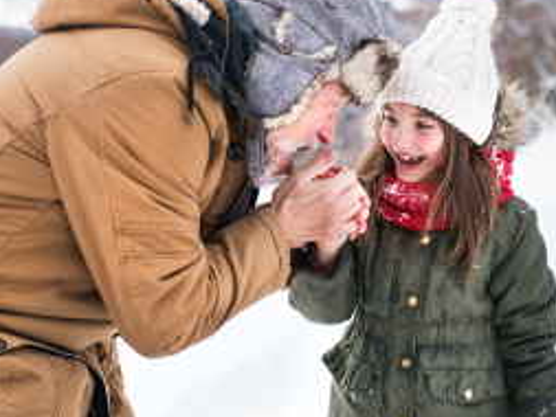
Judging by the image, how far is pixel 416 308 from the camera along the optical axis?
220 cm

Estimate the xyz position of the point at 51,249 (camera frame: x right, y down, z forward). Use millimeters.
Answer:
(-446, 80, 1581)

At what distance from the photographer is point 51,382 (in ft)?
5.19

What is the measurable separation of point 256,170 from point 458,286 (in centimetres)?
70

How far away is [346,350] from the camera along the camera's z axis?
2392 millimetres

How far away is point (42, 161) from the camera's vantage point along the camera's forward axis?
1538 mm

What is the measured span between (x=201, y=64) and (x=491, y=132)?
104cm

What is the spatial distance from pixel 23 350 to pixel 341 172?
0.84 meters

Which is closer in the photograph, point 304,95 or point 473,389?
point 304,95

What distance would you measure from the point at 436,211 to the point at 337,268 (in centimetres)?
31

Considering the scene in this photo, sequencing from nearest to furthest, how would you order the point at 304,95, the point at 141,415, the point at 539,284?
the point at 304,95, the point at 539,284, the point at 141,415

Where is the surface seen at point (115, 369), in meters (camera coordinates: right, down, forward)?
(-0.43, 0.42, 2.09)

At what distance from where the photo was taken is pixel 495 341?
222 cm

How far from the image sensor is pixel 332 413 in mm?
2429

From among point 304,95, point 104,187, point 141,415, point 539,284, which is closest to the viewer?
point 104,187

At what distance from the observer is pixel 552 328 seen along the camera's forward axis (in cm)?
216

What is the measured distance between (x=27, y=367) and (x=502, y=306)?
1257 mm

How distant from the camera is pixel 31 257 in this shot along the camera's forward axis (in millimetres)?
1570

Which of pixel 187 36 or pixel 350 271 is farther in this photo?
pixel 350 271

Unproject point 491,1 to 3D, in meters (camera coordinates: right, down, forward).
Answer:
(0.61, -0.59, 2.31)

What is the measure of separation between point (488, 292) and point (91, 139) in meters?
1.22

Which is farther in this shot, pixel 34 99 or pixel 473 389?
pixel 473 389

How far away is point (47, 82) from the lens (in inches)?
60.7
